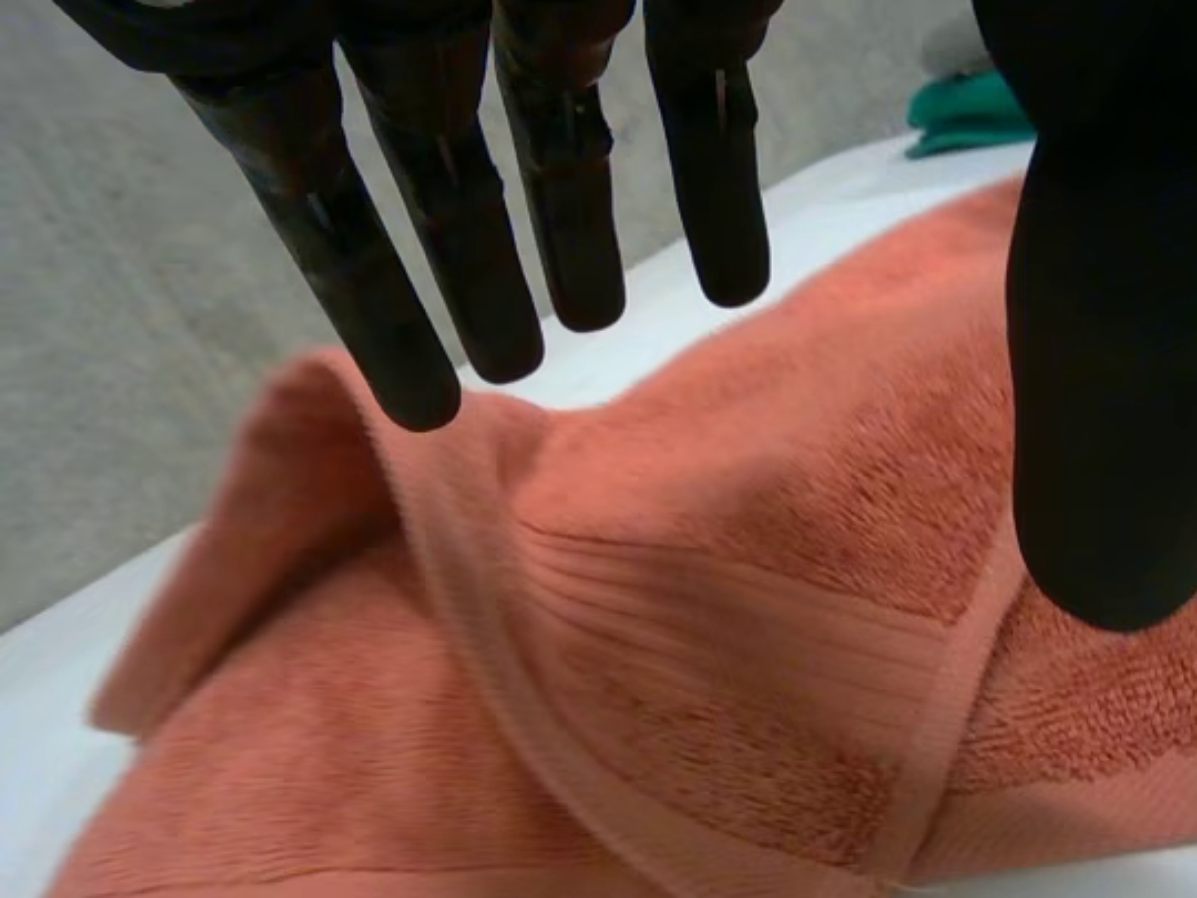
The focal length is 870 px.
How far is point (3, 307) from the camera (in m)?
0.527
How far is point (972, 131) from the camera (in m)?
0.624
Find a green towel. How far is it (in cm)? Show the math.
Location: (972, 111)
Opposite edges: (960, 79), (971, 147)
Apparent size = √((971 − 960)² + (147 − 79)²) = 69 px
Actual size ≈ 4.6 cm
Depth = focal length × actual size / apparent size = 870 × 4.6 / 69 = 58.0 cm
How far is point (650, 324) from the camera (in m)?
0.555
